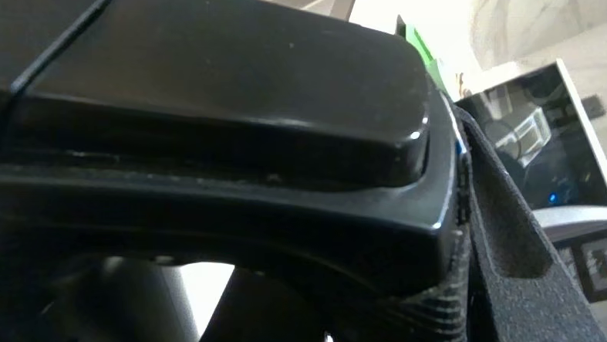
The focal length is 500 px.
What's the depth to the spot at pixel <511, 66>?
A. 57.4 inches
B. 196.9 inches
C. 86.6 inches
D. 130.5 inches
A.
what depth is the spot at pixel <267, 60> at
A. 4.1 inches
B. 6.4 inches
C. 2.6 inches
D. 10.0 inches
C.
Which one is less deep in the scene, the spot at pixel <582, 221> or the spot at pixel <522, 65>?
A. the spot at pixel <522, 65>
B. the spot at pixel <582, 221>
B.
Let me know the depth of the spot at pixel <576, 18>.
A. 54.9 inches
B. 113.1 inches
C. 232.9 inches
A.
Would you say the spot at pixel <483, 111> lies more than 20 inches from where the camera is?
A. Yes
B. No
A.
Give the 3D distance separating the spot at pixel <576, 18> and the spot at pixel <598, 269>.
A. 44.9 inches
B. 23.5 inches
A.
